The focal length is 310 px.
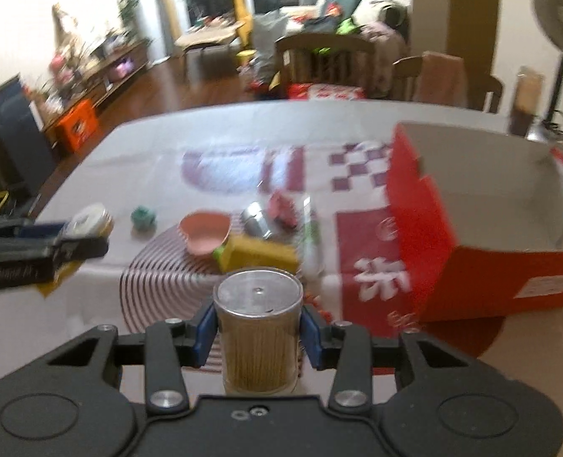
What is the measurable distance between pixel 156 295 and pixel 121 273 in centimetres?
6.5

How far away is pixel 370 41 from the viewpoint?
3.701ft

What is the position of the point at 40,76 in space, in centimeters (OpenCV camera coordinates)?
(-224.6, -148.1, 202.6)

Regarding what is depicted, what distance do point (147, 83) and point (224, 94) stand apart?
1432 mm

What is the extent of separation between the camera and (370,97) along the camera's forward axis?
132.6cm

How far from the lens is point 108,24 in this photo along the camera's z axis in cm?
287.0

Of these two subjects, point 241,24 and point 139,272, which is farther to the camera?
point 241,24

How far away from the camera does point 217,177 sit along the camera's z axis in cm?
47.9

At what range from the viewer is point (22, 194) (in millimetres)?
1677

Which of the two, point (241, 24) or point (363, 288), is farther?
point (241, 24)

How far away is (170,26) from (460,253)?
5.070 metres

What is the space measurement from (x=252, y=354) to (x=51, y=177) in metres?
2.624

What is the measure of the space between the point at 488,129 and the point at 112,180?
2.620 feet

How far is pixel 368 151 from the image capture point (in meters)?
0.492

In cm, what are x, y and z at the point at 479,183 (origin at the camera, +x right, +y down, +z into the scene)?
(28.8, -6.6, 38.4)

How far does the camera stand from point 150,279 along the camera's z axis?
339 millimetres

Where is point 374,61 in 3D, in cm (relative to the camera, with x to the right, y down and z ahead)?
(41.6, -73.3, 119.1)

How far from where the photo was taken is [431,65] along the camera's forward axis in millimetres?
883

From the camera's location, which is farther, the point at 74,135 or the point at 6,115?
the point at 74,135

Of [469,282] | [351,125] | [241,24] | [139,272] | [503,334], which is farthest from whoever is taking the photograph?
[241,24]

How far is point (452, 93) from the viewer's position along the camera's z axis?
92.4 centimetres

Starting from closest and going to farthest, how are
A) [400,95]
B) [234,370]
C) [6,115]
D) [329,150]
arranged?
[234,370], [329,150], [400,95], [6,115]

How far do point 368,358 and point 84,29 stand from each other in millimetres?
3953
